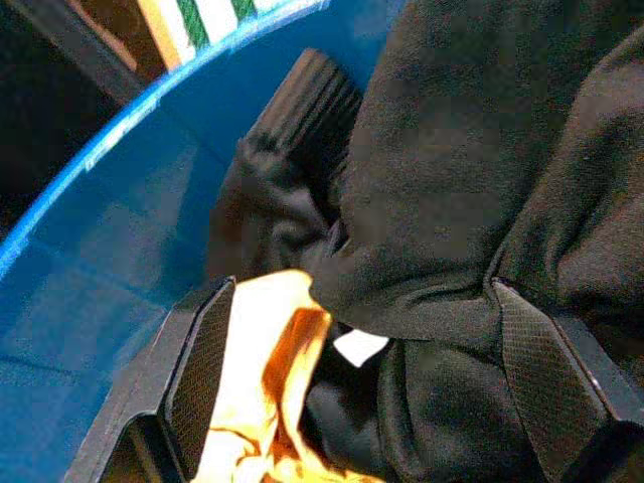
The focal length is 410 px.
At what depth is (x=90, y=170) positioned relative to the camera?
186mm

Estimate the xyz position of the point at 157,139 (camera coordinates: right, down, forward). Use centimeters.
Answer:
(-8.0, -4.7, 19.7)

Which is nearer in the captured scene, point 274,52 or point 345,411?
point 345,411

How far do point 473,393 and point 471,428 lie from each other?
0.034 ft

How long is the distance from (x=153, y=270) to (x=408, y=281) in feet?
0.54

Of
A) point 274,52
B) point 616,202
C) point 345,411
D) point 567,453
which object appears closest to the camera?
point 567,453

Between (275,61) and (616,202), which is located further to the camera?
(275,61)

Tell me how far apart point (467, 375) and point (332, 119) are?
11.0 centimetres

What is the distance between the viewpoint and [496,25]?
10.3 cm

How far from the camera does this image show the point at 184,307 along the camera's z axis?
9.0cm

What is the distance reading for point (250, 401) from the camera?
5.57 inches

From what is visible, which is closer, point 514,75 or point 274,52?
point 514,75

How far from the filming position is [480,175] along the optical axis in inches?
4.48

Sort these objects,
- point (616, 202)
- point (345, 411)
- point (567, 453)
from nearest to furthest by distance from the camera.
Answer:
point (567, 453) → point (616, 202) → point (345, 411)

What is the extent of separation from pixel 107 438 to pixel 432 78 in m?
0.11

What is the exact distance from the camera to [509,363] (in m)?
0.10

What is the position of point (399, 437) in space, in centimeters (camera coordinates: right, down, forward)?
(2.3, 5.9, 11.8)

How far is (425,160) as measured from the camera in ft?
0.38

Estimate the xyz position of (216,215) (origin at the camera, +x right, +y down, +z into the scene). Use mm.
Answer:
(-47, -9, 185)

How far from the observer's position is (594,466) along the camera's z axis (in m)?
0.07

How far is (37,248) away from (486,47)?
19.3 cm

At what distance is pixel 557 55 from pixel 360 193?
0.06 meters

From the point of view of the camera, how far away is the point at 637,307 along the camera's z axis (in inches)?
3.81
